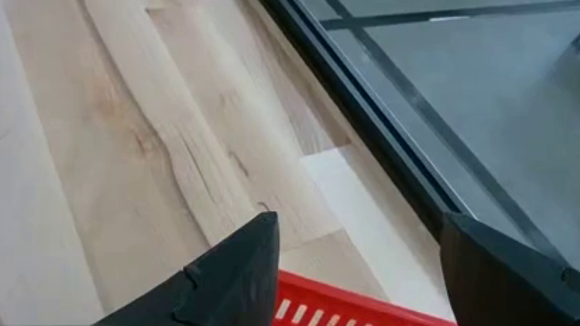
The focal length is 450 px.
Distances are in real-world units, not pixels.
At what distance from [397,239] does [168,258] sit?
5.16 inches

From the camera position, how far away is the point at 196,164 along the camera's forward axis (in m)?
0.271

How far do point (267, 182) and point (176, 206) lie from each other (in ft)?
0.178

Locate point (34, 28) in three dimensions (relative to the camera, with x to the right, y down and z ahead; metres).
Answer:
(-0.164, -0.087, 0.305)

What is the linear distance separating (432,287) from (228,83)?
188 millimetres

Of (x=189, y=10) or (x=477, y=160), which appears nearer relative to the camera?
(x=189, y=10)

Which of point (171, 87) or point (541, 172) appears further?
point (541, 172)

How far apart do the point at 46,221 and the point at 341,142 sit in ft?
0.584

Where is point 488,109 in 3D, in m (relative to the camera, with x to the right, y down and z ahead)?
(0.849, -0.227, 1.878)

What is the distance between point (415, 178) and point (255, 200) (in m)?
0.102

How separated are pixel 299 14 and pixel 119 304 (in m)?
0.254

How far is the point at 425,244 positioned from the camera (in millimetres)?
274

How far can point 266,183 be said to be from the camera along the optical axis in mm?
274

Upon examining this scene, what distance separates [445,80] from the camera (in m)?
1.925

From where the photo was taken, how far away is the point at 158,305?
65 mm

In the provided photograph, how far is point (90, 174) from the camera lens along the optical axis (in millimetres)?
249

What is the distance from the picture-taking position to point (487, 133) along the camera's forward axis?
1783mm

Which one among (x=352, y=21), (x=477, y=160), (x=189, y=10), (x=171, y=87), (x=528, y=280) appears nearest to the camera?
(x=528, y=280)

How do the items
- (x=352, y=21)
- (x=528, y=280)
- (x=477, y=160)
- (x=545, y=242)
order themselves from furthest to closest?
(x=352, y=21), (x=477, y=160), (x=545, y=242), (x=528, y=280)

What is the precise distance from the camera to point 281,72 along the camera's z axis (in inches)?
13.37

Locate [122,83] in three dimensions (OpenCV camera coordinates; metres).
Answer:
(-0.105, -0.050, 0.295)

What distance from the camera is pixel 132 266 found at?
224mm

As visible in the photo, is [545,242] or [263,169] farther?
[545,242]
